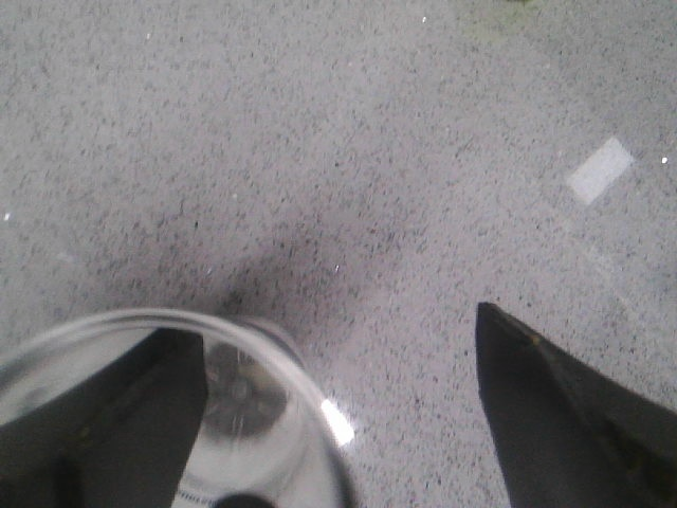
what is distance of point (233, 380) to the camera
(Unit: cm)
Maybe 28.8 centimetres.
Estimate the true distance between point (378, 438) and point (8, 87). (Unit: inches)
Looks like 11.6 inches.
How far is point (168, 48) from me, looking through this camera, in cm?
Roughly 33.2 centimetres from the viewpoint.
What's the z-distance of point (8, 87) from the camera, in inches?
About 11.9 inches from the camera.
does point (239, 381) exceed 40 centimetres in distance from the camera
no
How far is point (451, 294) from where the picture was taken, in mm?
Maybe 335 millimetres.
